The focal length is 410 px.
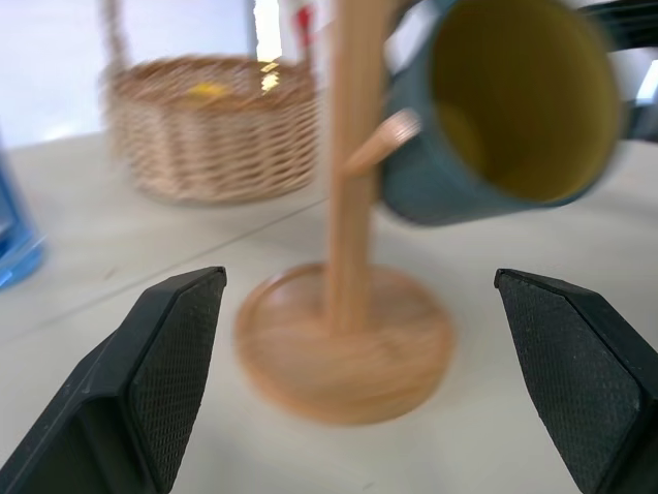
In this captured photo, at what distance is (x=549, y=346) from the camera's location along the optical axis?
0.262 feet

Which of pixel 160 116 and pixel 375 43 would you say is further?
pixel 160 116

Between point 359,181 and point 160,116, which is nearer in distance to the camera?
point 359,181

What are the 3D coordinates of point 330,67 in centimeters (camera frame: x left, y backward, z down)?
(0.0, -15.7, -6.9)

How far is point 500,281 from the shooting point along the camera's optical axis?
103mm

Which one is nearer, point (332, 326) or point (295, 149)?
point (332, 326)

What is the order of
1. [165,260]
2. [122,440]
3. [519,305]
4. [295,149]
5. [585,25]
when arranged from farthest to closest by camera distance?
[295,149], [165,260], [585,25], [519,305], [122,440]

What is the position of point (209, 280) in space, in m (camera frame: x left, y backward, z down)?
(0.027, -0.091, 0.008)

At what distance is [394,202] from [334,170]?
0.099ft

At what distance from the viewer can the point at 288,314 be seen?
0.813 feet

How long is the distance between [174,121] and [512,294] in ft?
1.05

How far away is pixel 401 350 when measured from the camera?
0.734 ft

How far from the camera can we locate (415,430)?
0.19 meters

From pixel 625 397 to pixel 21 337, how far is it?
0.29m

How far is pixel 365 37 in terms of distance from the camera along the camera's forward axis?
0.15m

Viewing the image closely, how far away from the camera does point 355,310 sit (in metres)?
0.22

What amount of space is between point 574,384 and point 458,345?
0.563 ft

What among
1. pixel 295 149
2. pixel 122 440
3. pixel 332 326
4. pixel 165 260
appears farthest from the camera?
pixel 295 149

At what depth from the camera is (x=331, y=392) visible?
20.2 cm

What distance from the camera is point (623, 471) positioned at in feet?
0.20

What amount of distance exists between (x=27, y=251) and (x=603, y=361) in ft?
1.08

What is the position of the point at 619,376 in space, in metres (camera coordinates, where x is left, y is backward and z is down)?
(-0.044, -0.062, 0.020)

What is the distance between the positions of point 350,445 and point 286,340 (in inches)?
2.71
